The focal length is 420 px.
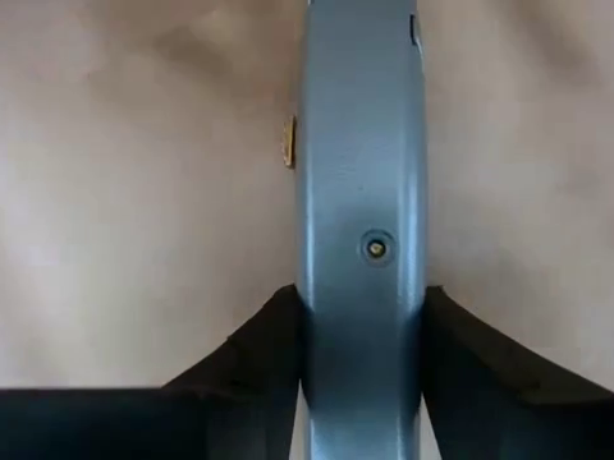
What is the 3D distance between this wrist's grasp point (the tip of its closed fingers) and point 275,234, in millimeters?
29

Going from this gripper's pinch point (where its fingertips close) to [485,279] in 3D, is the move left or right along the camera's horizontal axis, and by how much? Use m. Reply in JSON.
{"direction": "right", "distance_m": 0.035}

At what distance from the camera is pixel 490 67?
10.9 centimetres

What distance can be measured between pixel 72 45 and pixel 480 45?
11.3cm

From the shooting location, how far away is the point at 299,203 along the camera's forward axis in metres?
0.089

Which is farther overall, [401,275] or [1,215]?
[1,215]

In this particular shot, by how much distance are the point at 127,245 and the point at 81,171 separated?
0.025m

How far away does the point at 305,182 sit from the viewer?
8.8cm

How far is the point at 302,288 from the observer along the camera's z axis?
0.088 m

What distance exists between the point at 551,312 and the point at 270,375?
0.084 metres

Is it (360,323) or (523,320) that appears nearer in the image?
(360,323)

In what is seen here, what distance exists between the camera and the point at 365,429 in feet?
0.283

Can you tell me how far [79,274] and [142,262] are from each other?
1.9 centimetres

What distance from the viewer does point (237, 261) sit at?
4.50 inches

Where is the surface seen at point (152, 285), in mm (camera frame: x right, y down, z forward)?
(-43, 16, 116)

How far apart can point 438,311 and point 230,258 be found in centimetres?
5.7

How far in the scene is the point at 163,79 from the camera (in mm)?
116

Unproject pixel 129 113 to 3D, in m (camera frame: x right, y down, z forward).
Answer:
(-0.049, -0.033, 0.117)

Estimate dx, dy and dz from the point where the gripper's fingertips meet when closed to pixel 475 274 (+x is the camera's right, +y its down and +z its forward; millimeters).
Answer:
(32, -7, 1)

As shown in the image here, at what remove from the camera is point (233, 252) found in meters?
0.114

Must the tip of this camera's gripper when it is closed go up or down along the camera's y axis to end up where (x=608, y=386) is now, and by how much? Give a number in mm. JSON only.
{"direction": "down", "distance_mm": 22}

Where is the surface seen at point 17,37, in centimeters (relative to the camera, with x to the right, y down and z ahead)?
(-8.2, -5.5, 11.9)

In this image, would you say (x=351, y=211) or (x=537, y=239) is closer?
(x=351, y=211)

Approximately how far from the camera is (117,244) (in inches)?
4.60

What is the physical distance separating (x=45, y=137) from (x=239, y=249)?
6.4cm
